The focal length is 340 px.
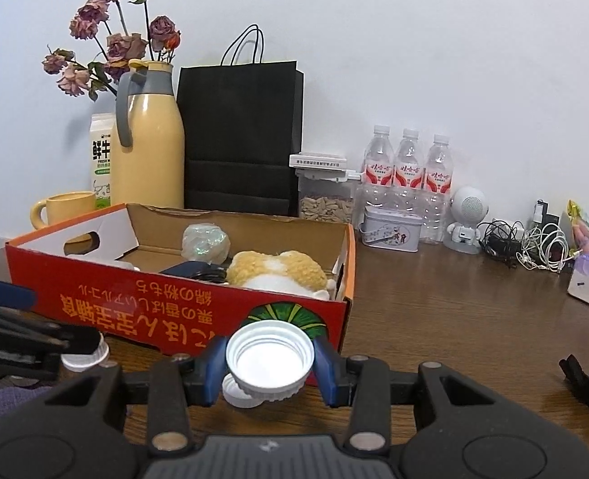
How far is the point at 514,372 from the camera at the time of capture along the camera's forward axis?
24.2cm

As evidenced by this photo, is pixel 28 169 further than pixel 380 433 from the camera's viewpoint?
Yes

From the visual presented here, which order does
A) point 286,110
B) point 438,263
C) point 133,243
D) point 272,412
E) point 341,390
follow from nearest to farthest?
point 341,390 → point 272,412 → point 133,243 → point 438,263 → point 286,110

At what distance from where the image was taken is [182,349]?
0.753 ft

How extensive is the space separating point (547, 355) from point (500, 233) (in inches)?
15.82

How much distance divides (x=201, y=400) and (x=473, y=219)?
67.3 cm

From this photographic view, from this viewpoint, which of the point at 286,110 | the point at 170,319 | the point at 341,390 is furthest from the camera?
the point at 286,110

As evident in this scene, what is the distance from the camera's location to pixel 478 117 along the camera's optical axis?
0.625m

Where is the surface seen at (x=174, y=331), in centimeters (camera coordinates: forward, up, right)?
(22.6, -6.6, -8.7)

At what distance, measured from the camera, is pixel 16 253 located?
0.238 meters

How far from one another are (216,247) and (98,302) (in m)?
0.177

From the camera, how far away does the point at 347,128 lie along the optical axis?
0.685 metres

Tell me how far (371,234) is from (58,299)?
0.495 metres

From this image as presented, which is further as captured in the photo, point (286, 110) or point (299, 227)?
point (286, 110)

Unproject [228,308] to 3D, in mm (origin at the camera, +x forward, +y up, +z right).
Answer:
(211, -44, -43)

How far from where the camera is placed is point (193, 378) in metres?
0.088

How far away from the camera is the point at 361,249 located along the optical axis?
0.570 m

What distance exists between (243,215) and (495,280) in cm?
41.0

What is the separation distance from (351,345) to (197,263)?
0.190m

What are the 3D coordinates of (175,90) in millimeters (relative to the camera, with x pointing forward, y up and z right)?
(681, 346, -265)

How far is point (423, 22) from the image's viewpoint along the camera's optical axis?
0.590 meters

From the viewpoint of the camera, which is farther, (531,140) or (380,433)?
(531,140)

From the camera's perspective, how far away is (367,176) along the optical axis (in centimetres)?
65.0
